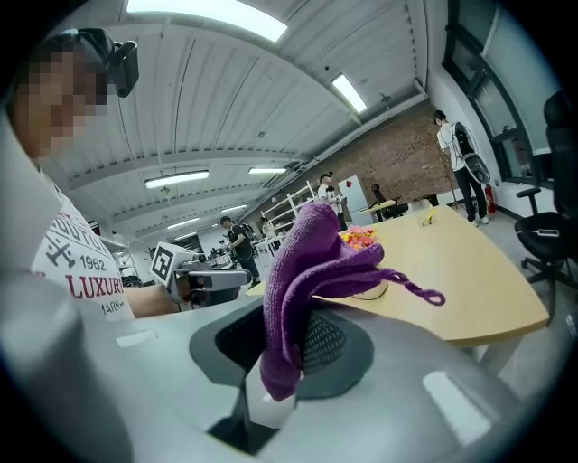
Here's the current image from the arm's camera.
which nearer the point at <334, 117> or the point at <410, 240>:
The point at <410, 240>
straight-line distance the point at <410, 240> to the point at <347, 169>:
3.94 meters
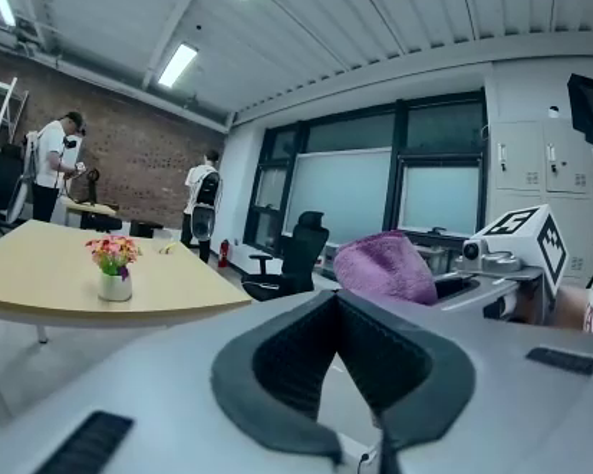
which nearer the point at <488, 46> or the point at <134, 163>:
The point at <488, 46>
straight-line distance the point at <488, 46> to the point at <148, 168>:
5.29 meters
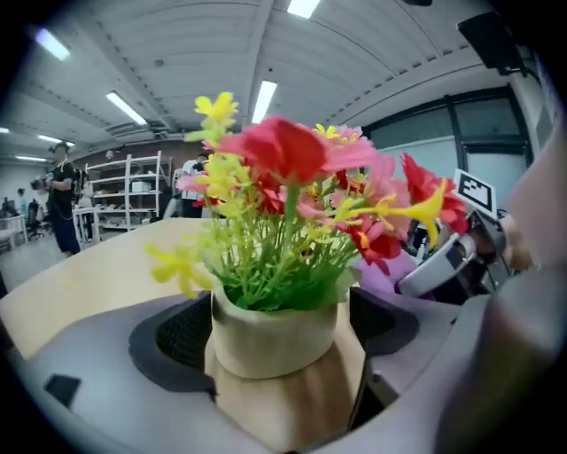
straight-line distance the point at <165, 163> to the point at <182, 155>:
0.57 meters
